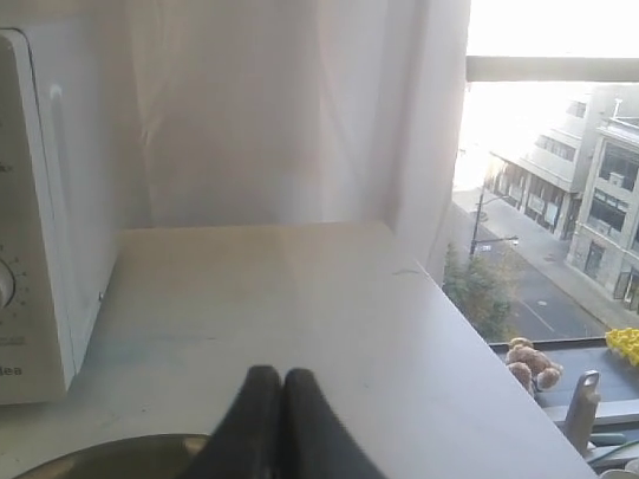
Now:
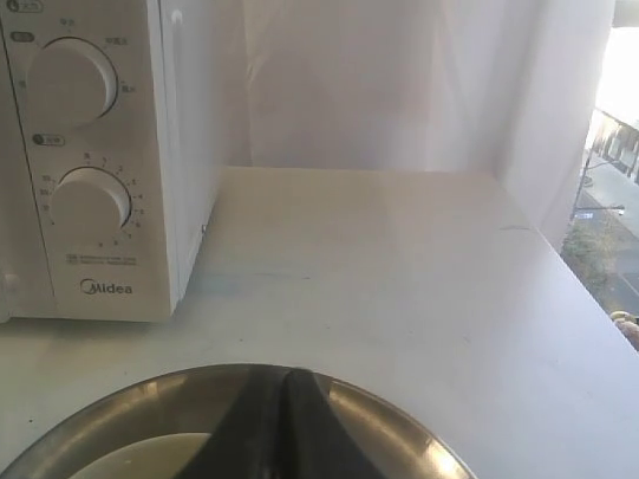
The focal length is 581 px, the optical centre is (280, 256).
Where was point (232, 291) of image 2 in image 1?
[133, 359]
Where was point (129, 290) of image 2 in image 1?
[18, 371]
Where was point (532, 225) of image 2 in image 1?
[420, 268]
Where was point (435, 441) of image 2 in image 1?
out of view
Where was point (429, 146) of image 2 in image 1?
[323, 198]
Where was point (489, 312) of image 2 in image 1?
[385, 356]
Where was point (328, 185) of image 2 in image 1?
[229, 242]
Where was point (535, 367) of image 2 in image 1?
[429, 405]
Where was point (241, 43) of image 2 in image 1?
[133, 109]
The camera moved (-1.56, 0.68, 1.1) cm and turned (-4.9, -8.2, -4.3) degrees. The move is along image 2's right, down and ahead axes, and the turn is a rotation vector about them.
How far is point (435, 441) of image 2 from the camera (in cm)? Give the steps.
Same point in image 1: out of view, so can't triangulate
Estimated depth ~ 33.9 cm
